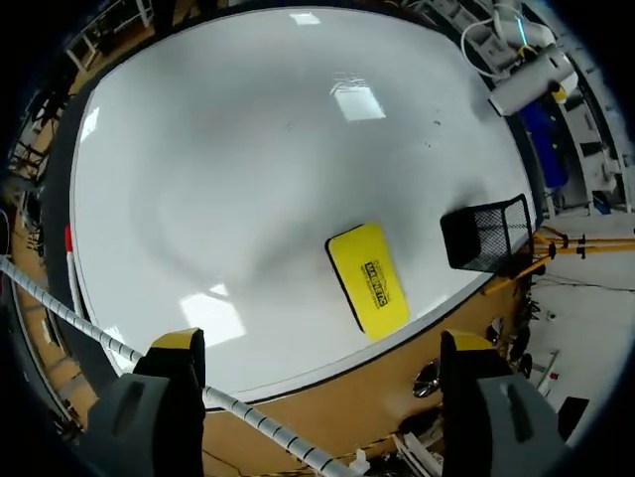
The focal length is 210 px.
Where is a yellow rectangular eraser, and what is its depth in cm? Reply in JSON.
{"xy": [358, 252], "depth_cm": 18.4}
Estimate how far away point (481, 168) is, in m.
0.26
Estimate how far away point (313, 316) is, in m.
0.20
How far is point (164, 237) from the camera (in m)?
0.17
